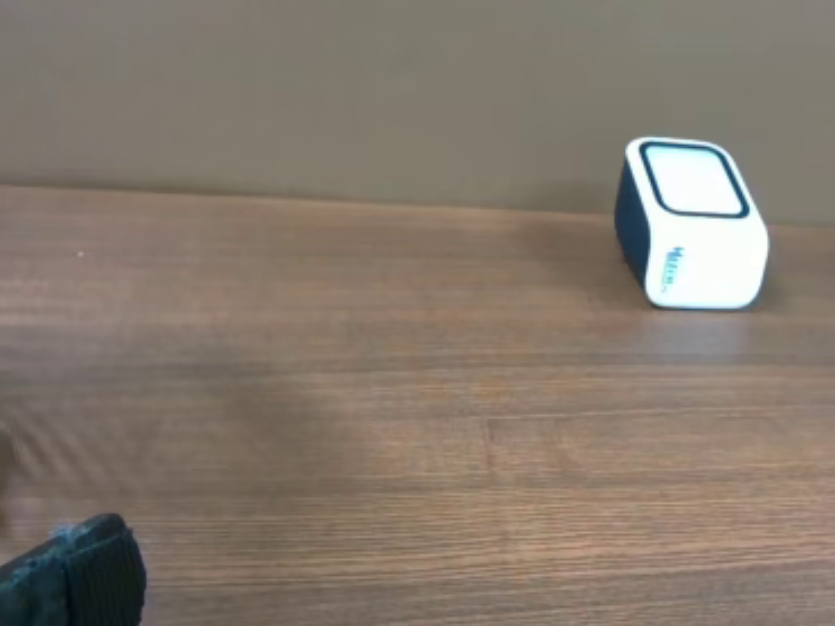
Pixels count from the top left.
Is the scanner inside 80 centimeters of the manipulator's finger tips? Write 1 for yes and 0 for no.
1
